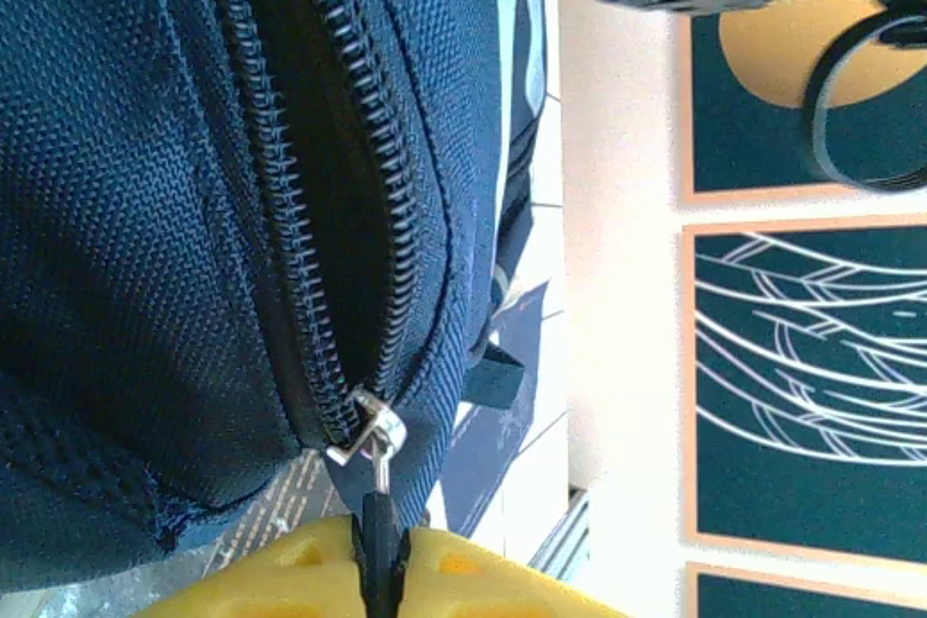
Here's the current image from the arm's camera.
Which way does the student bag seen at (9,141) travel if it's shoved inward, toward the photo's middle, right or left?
right
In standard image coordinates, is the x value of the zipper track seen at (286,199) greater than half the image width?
no
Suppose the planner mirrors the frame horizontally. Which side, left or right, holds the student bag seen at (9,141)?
right
